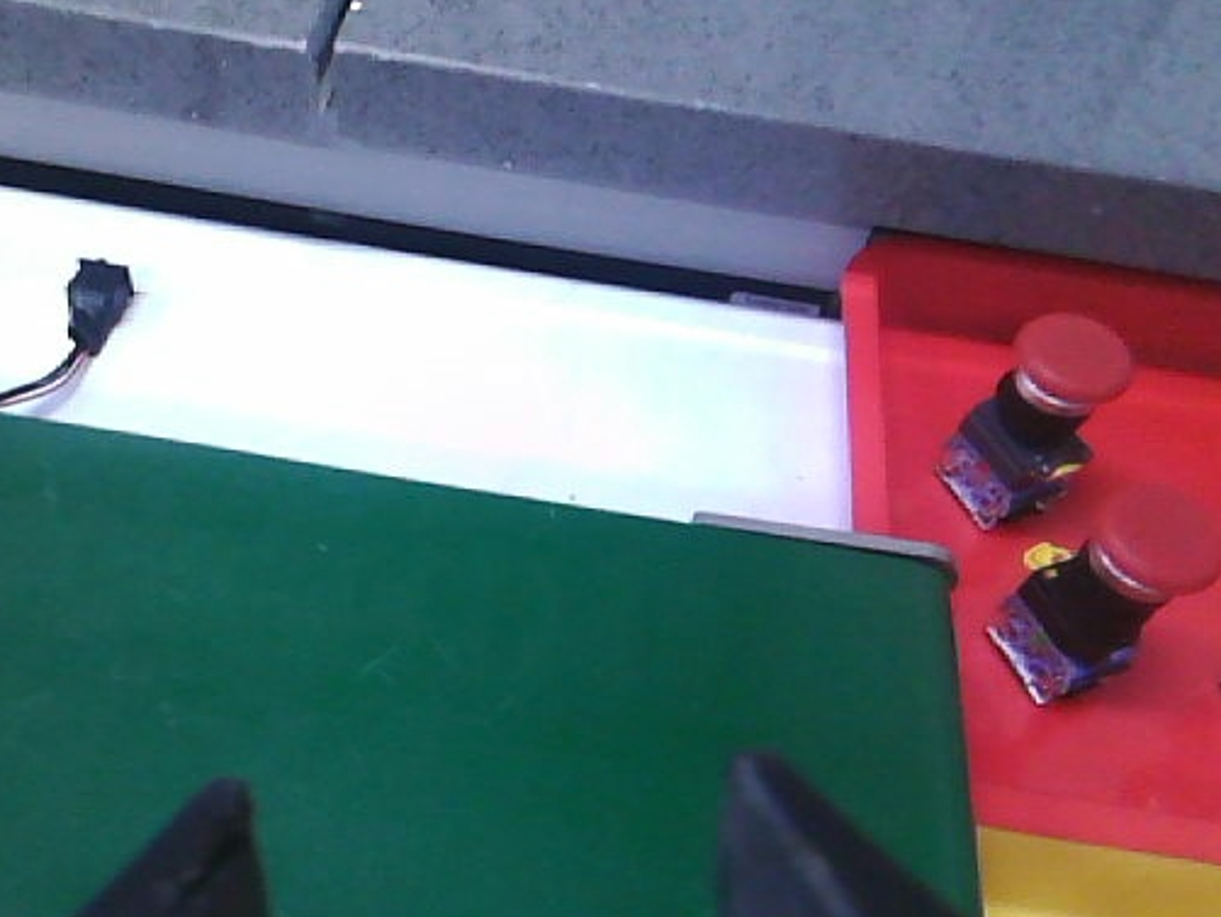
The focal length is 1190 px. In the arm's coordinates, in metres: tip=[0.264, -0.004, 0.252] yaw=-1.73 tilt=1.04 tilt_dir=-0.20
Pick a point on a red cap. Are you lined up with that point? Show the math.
Red cap: at (1076, 363)
Going straight down, the gripper lands: below the picture
Gap right in the picture ≈ 0.200 m
Gap up in the picture ≈ 0.239 m
Picture right, in the arm's axes = (cos(yaw), sin(yaw)) = (cos(-1.73), sin(-1.73)) = (-0.159, -0.987)
Picture up, in the arm's axes = (-sin(yaw), cos(yaw)) = (0.987, -0.159)
Move = gap right * picture right + gap up * picture up = 0.200 * (-0.159, -0.987) + 0.239 * (0.987, -0.159) = (0.204, -0.235) m
Goal = tip + move = (0.264, -0.004) + (0.204, -0.235) = (0.468, -0.239) m
Length of the move = sqrt(0.204^2 + (-0.235)^2) = 0.311 m
Lined up (within 0.02 m)? 0.311 >= 0.02, so no
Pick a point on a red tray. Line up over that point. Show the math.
Red tray: at (1141, 764)
Going straight down, the gripper lands: below the picture
Gap right in the picture ≈ 0.225 m
Gap up in the picture ≈ 0.137 m
Picture right, in the arm's axes = (cos(yaw), sin(yaw)) = (cos(-1.73), sin(-1.73)) = (-0.159, -0.987)
Picture up, in the arm's axes = (-sin(yaw), cos(yaw)) = (0.987, -0.159)
Move = gap right * picture right + gap up * picture up = 0.225 * (-0.159, -0.987) + 0.137 * (0.987, -0.159) = (0.099, -0.244) m
Goal = tip + move = (0.264, -0.004) + (0.099, -0.244) = (0.363, -0.248) m
Length of the move = sqrt(0.099^2 + (-0.244)^2) = 0.263 m
Lined up already (within 0.02 m)? 0.263 >= 0.02, so no
